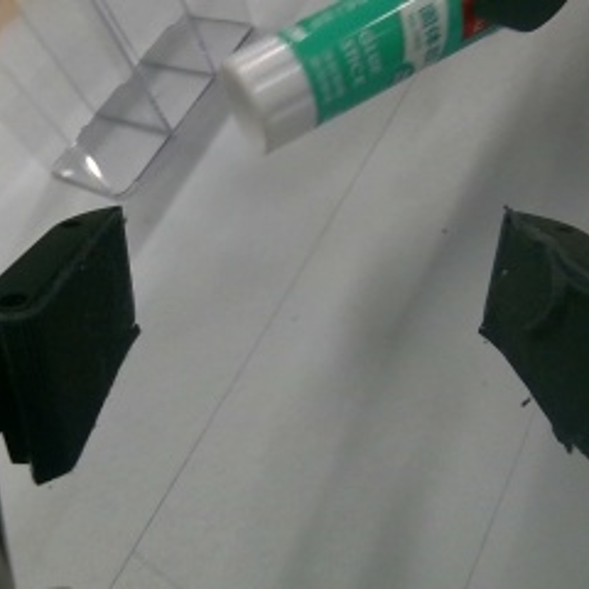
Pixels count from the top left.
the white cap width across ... 0.019 m.
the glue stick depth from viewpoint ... 0.122 m.
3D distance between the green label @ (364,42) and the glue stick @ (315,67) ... 0.013 m.
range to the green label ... 0.124 m.
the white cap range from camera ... 0.120 m.
